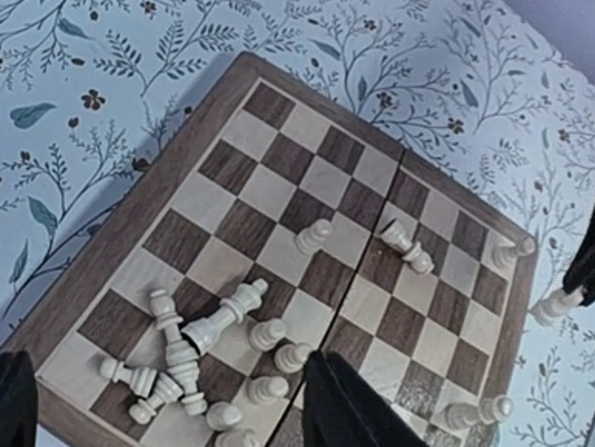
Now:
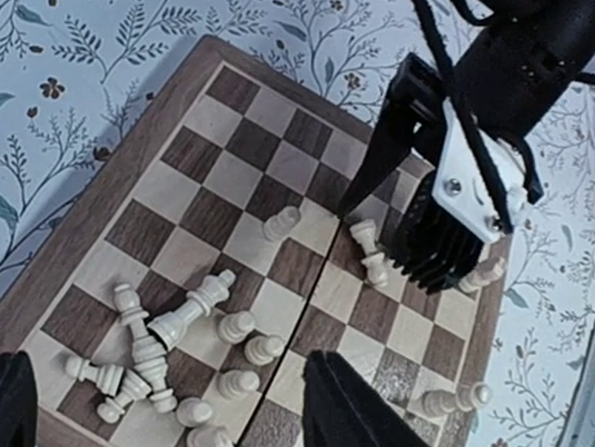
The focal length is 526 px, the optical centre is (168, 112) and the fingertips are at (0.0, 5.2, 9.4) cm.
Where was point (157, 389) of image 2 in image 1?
[189, 392]
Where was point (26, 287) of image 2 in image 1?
[64, 290]
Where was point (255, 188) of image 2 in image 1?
[288, 201]
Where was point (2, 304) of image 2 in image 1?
[39, 306]
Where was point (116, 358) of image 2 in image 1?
[150, 361]
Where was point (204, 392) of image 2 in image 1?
[234, 396]
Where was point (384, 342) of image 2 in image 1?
[410, 355]
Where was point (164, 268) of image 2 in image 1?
[199, 276]
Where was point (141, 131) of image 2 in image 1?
[179, 143]
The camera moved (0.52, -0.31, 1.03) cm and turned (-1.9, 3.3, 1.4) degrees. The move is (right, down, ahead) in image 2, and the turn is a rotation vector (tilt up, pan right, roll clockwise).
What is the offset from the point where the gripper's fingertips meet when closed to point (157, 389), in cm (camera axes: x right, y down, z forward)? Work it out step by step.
Same point in image 1: (189, 392)
Lens distortion: significant, but it mostly cancels in the depth
With the camera's turn undone = (189, 392) rotated by (1.9, -3.3, -1.4) degrees = (165, 370)
Shift in y = 370 − 389 = -19 px
Pixels from centre = 370 − 112 = 258 px
Depth = (focal length × move down − pixels from centre × move ahead) ÷ shift = (526 × (-0.31) − 258 × 1.03) ÷ (-19) = (-163.06 − 265.74) ÷ (-19) = -428.8 ÷ (-19) = 22.6 cm
Right of the camera ≈ -0.5 cm
Down from the camera ≈ 13.1 cm
Offset = (right, down, depth) − fingertips = (-0.5, 13.1, 22.6) − (0.0, 5.2, 9.4) = (-0.5, 7.9, 13.2) cm
Between the fingers? no
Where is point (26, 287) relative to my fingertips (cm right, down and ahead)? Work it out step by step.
Same point in image 1: (64, 290)
Lens distortion: too large to triangulate
Depth by eye ≈ 25.7 cm
Right of the camera ≈ -7.4 cm
Down from the camera ≈ 9.1 cm
Offset = (right, down, depth) − fingertips = (-7.4, 9.1, 25.7) − (0.0, 5.2, 9.4) = (-7.4, 3.9, 16.3) cm
Between the fingers? no
